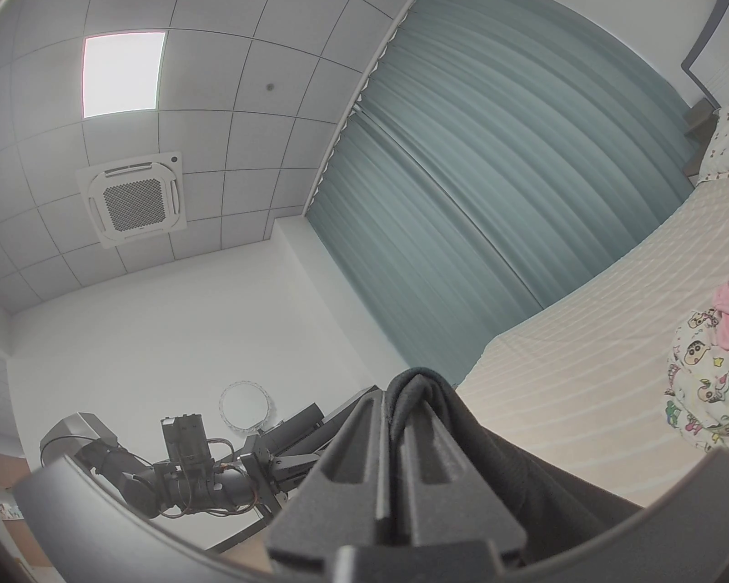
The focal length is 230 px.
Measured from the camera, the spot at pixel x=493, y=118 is 48.3 inches away.
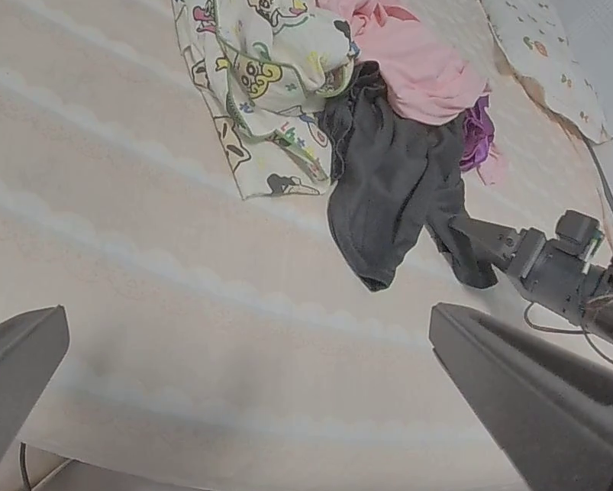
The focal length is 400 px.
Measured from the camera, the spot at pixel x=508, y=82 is 32.1 inches away.
